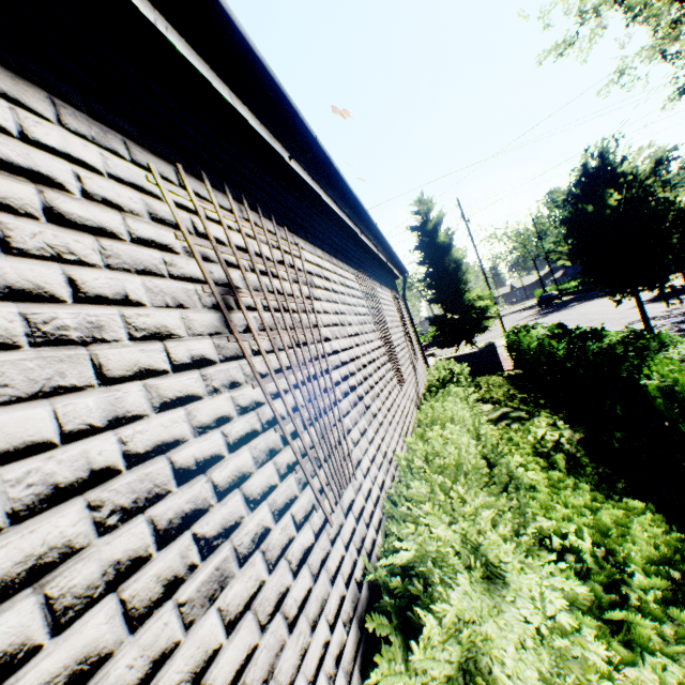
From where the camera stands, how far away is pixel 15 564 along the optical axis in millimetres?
648

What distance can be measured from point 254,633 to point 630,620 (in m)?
2.36

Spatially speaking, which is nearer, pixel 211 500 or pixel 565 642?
pixel 211 500

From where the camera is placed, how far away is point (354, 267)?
4918 mm

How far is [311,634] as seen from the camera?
138cm

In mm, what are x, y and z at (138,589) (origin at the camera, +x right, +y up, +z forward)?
(-496, -601, 834)

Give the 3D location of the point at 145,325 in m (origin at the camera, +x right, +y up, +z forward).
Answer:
(-0.64, 0.05, 1.11)

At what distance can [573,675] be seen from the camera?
4.48 ft

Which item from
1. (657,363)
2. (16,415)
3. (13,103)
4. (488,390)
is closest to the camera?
(16,415)

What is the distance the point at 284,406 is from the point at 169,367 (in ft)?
2.37

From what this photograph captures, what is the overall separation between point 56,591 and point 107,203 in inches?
42.5

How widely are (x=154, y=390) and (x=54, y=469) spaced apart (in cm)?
34

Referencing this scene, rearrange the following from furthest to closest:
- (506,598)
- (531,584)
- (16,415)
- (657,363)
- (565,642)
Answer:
(657,363) → (531,584) → (506,598) → (565,642) → (16,415)

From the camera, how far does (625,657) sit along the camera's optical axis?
1858 millimetres

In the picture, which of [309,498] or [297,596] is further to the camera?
[309,498]

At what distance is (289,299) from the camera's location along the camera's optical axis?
225cm

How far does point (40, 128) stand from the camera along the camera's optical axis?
1.00 m

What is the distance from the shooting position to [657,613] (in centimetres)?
228

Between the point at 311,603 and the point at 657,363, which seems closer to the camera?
the point at 311,603

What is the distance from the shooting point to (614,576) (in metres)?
2.52

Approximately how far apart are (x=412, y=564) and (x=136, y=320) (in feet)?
6.07

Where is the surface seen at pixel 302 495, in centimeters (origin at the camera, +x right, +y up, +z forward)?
(-19, -74, 165)

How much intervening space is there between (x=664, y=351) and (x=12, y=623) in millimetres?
6785
